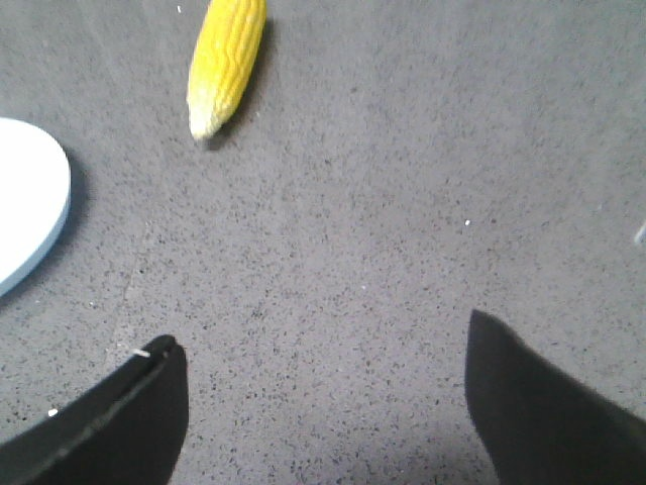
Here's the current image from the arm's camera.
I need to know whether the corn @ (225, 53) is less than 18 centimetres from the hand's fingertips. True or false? False
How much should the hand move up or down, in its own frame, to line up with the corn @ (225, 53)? 6.4 centimetres up
